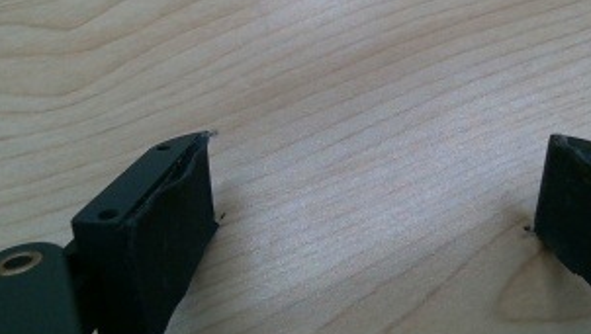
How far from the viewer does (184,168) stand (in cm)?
8.3

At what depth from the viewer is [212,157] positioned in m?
0.113

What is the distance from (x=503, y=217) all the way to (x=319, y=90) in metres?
0.059

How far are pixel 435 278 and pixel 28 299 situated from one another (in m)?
0.077

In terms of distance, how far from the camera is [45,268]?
6.5cm

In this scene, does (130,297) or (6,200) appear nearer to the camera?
(130,297)

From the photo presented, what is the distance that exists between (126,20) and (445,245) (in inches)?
4.54

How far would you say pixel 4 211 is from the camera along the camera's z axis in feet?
0.367

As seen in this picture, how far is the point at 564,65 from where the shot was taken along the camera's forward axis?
4.57 inches

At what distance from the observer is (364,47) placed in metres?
0.124

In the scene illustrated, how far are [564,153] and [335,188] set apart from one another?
0.170 feet

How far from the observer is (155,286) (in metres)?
0.071

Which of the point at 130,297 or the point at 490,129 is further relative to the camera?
the point at 490,129

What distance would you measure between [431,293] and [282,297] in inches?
1.32

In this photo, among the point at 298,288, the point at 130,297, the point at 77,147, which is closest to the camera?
the point at 130,297

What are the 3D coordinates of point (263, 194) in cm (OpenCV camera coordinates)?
(-0.8, 0.7, 10.8)

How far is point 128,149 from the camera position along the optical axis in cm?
11.6

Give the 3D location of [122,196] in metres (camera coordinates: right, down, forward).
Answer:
(-0.028, 0.005, 0.071)

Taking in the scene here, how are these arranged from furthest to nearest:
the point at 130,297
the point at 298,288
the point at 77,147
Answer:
the point at 77,147 > the point at 298,288 > the point at 130,297

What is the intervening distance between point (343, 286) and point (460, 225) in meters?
0.032

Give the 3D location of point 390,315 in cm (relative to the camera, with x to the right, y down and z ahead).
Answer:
(2.1, 3.3, 9.3)

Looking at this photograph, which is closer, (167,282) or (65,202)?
(167,282)

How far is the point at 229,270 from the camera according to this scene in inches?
3.97
